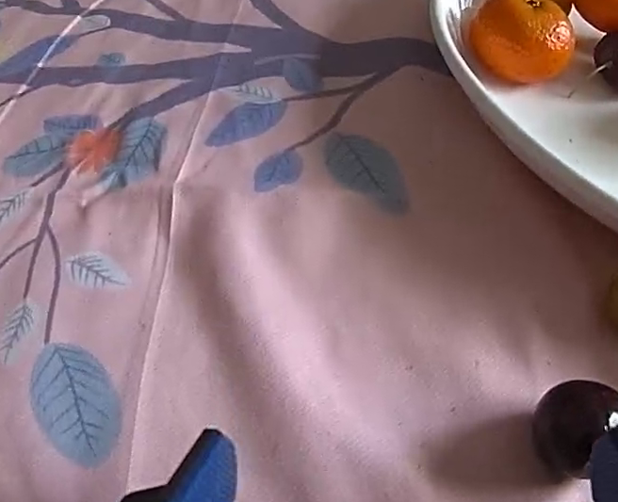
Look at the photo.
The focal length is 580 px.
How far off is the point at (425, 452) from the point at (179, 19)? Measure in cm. Approx. 24.4 cm
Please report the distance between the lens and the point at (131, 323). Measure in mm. Approx. 173 mm
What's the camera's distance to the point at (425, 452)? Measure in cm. Approx. 14.6 cm
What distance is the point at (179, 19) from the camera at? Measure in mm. Approx. 283 mm
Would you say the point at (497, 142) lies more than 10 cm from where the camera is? Yes
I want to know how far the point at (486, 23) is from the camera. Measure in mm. Approx. 216 mm
